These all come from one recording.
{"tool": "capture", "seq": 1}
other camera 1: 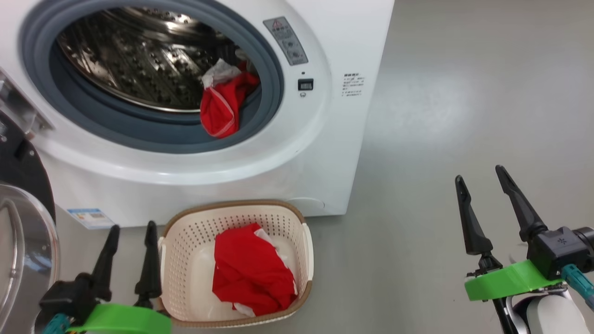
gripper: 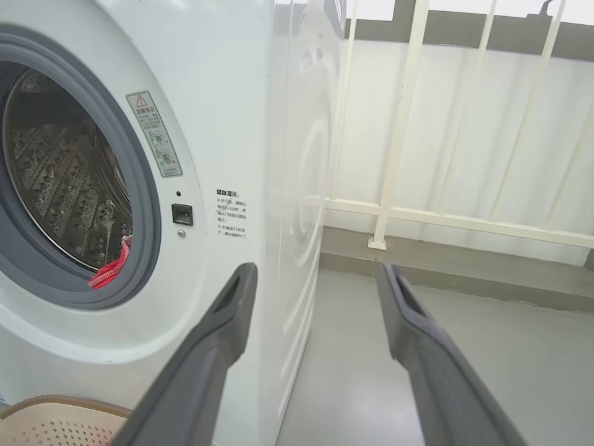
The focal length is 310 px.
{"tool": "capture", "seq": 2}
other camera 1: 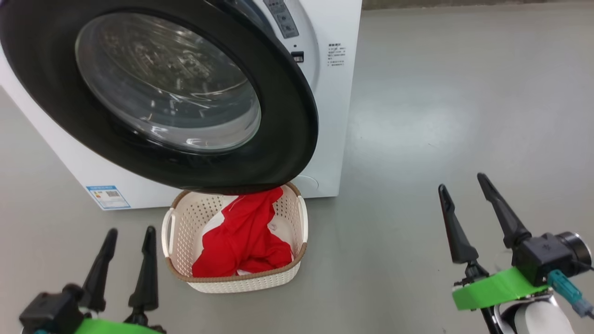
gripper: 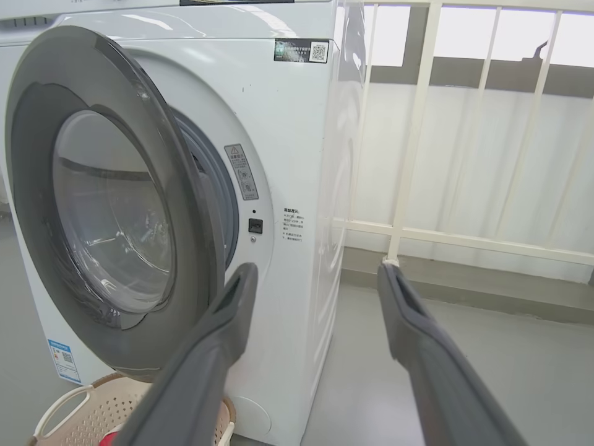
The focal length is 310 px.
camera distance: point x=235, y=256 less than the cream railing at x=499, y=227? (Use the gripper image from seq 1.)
Yes.
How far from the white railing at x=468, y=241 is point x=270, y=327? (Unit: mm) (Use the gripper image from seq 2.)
971 mm.
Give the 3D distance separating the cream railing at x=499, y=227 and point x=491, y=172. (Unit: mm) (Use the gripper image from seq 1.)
193 mm.
